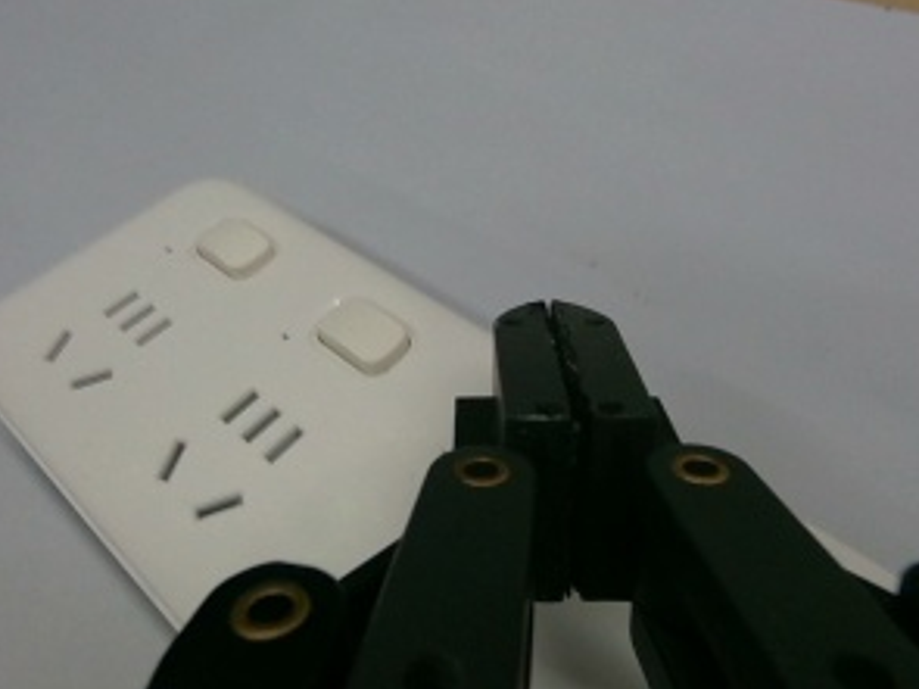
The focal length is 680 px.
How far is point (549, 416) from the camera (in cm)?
7.8
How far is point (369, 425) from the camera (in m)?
0.116
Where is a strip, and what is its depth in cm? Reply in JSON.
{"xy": [123, 397], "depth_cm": 12.5}
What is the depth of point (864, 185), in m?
0.189
